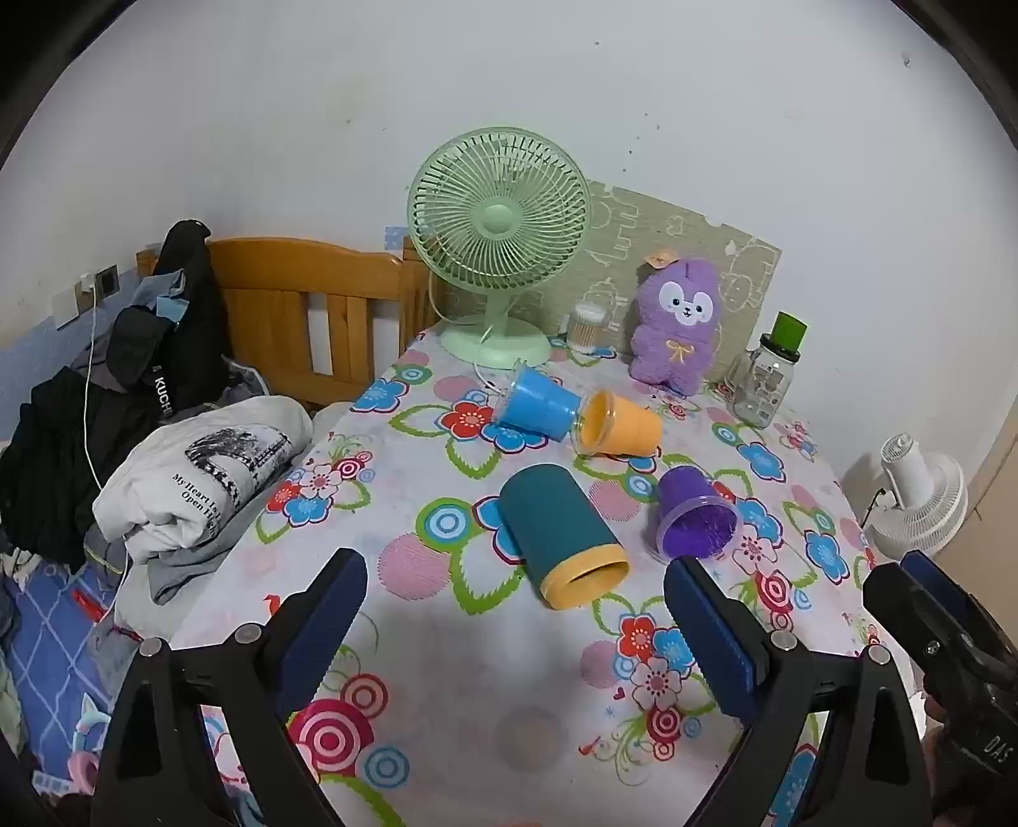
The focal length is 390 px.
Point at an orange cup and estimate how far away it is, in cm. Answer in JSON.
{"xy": [609, 423], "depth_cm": 37.9}
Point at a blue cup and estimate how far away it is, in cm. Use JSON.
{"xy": [539, 406], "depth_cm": 40.4}
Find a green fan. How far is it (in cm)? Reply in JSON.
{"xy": [500, 205], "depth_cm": 37.7}
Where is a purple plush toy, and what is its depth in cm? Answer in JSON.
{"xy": [680, 299], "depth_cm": 53.1}
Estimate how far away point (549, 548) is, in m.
0.26
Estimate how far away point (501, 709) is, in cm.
20.6
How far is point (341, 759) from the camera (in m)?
0.16
